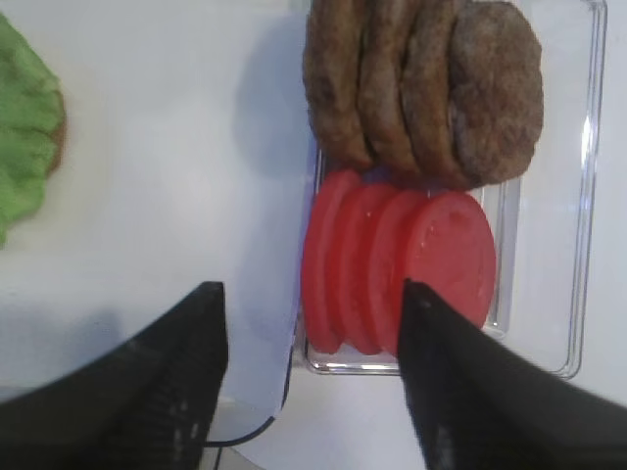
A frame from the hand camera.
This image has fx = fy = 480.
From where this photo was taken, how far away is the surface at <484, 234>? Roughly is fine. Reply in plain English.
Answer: Looking through the camera, the surface at <484, 234> is about 254 mm away.
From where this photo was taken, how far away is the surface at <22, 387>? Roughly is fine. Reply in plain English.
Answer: Looking through the camera, the surface at <22, 387> is about 228 mm away.
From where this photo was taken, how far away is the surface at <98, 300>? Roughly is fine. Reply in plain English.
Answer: Looking through the camera, the surface at <98, 300> is about 234 mm away.
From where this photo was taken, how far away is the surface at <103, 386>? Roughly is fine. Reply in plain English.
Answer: Looking through the camera, the surface at <103, 386> is about 70 mm away.
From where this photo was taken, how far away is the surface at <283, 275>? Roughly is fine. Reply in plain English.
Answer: Looking through the camera, the surface at <283, 275> is about 250 mm away.
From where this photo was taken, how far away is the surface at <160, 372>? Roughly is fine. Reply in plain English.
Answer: Looking through the camera, the surface at <160, 372> is about 75 mm away.
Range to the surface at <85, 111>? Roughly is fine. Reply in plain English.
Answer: The depth of the surface at <85, 111> is 235 mm.
